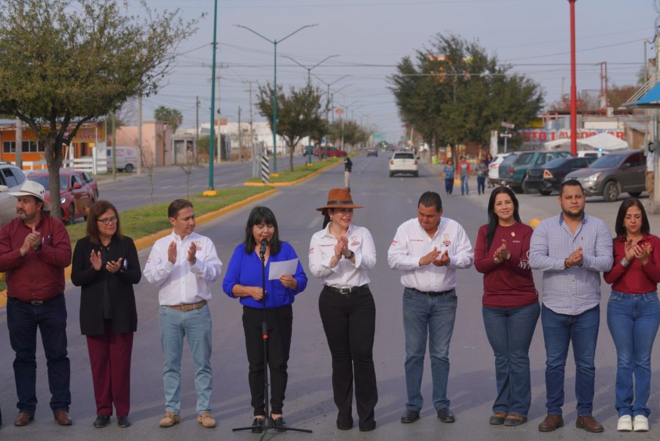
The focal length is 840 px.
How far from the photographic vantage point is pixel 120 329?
6.32 m

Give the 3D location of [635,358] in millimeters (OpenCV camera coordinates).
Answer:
(2212, 997, 6082)

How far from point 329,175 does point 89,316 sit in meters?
51.9

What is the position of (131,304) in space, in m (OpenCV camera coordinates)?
(-1.52, 0.64, 6.41)

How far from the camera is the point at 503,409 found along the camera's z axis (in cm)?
632

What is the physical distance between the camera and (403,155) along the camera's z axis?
2100 inches

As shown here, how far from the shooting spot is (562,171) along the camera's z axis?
3322cm

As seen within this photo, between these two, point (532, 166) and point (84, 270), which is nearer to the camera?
point (84, 270)

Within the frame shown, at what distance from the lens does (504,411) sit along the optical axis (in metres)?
6.32

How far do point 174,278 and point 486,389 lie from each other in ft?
9.47

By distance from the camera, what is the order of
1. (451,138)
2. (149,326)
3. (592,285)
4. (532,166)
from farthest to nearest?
(451,138) → (532,166) → (149,326) → (592,285)

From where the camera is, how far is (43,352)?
882 centimetres

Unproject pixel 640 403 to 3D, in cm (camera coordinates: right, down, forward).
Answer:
(225, 132, 606)

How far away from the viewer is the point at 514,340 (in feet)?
20.5

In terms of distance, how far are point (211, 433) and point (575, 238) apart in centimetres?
303

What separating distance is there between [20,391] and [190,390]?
1.48 meters

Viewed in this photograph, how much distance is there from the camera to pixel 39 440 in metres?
6.05

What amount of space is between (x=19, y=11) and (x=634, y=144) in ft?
173

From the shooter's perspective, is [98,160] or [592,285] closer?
[592,285]

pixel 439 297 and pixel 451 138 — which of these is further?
pixel 451 138

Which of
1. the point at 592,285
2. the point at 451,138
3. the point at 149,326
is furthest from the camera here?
the point at 451,138

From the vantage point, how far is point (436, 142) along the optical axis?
78.3m

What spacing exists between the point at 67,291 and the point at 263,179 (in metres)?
32.5
